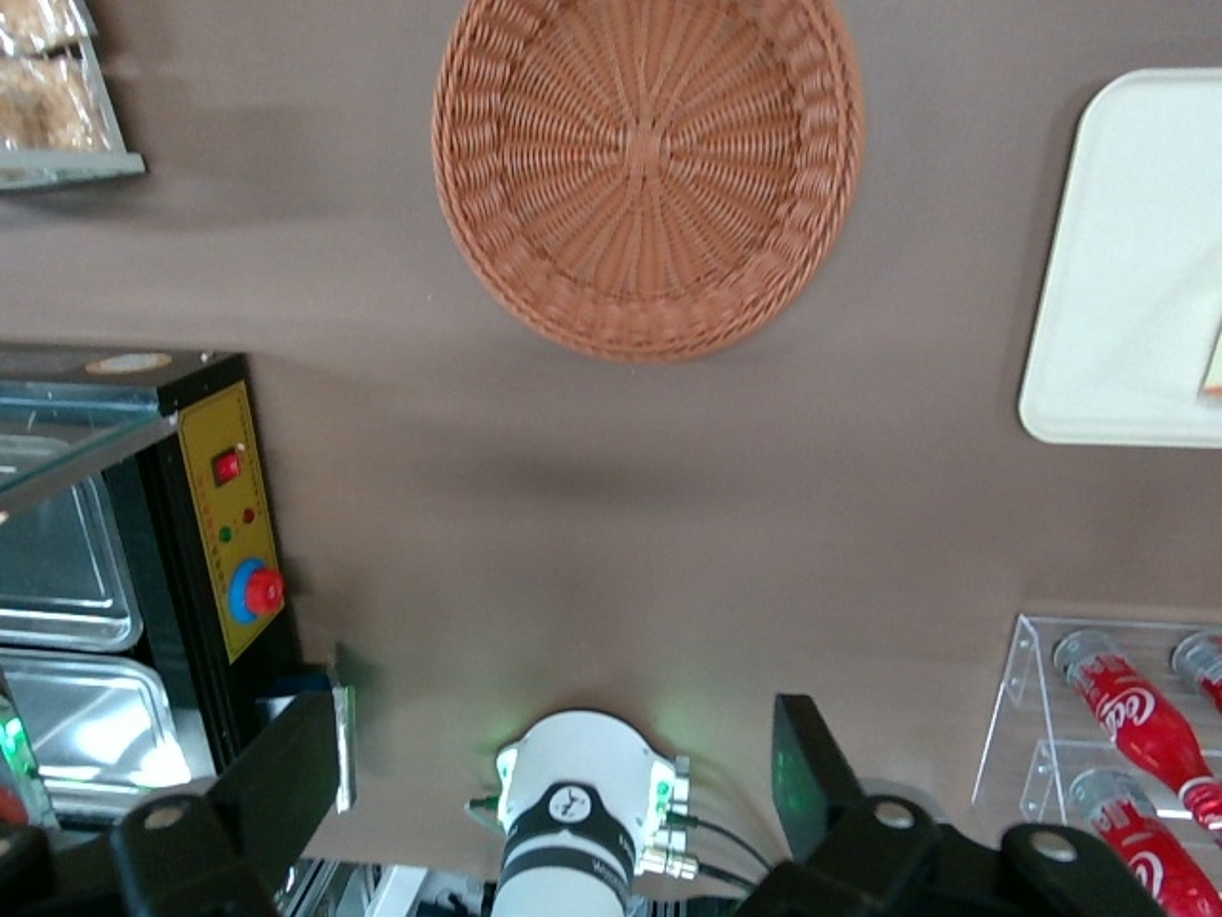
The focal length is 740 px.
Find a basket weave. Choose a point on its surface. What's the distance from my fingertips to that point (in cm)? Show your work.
Where the fingertips would meet: pixel (561, 706), depth ≈ 16.3 cm
Basket weave: pixel (646, 161), depth ≈ 54.9 cm
Forward = object depth − fingertip depth = 54.9 − 16.3 = 38.6 cm
Right of the fingertips ≈ 3.4 cm
Down from the fingertips ≈ -28.0 cm
Distance = √(forward² + right² + down²) = √(38.6² + 3.4² + (-28.0)²) = 47.8 cm
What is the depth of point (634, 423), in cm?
63.6
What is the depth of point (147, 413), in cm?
54.3
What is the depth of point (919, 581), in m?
0.666
